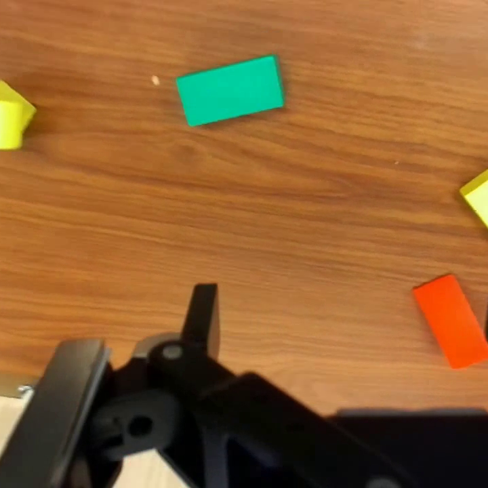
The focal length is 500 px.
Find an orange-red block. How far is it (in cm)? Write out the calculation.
Position in the image: (453, 320)
Opposite edges: (431, 280), (474, 364)
Size in pixels = √((474 − 431)² + (364 − 280)²) = 94 px
True size ≈ 7.2 cm
Distance from the camera = focal length × true size / size in pixels = 500 × 7.2 / 94 = 38.3 cm
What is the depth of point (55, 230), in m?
0.377
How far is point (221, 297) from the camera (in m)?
0.384
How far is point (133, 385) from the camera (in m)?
0.110
